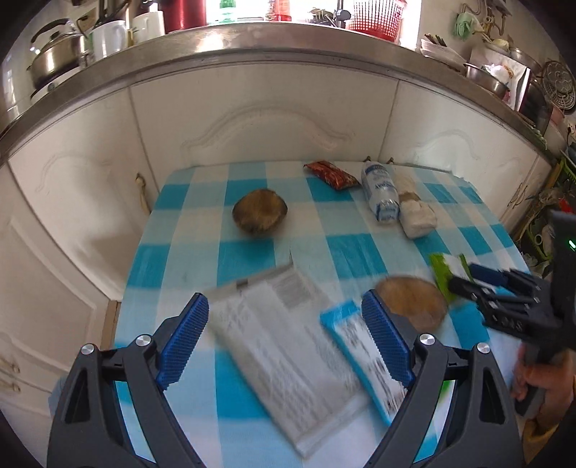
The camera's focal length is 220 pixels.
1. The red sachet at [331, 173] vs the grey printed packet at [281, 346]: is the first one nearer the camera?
no
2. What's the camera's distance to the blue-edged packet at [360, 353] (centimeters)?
It's about 13.5 centimeters away.
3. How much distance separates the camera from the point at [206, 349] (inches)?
Depth: 5.9 inches.
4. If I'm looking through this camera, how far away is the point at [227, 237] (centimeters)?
Roughly 23.0 centimeters from the viewpoint.
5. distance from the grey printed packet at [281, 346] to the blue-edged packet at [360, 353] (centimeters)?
Roughly 5.7 centimeters in a straight line.
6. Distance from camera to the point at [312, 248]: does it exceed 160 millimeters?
yes
